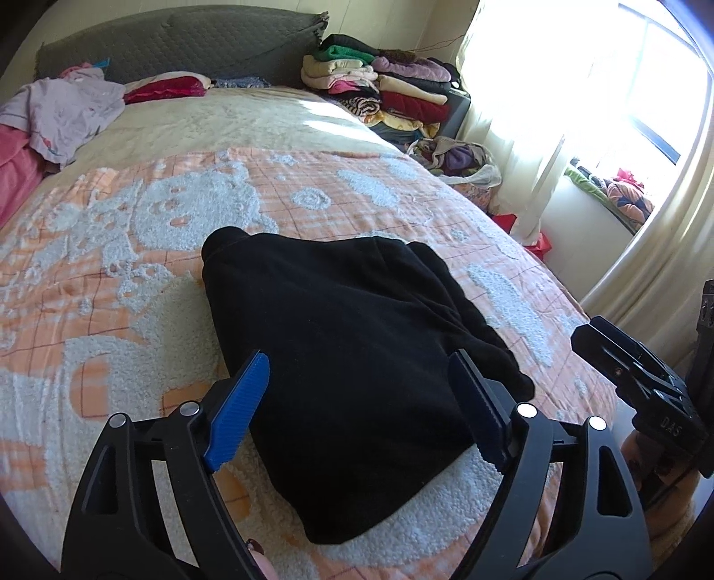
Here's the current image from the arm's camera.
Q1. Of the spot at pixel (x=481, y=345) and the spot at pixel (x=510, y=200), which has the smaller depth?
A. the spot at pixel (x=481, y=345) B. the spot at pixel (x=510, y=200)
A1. A.

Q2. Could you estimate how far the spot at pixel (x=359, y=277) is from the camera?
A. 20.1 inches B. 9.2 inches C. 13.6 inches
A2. B.

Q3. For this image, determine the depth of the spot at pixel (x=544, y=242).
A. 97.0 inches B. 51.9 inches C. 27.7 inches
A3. B.

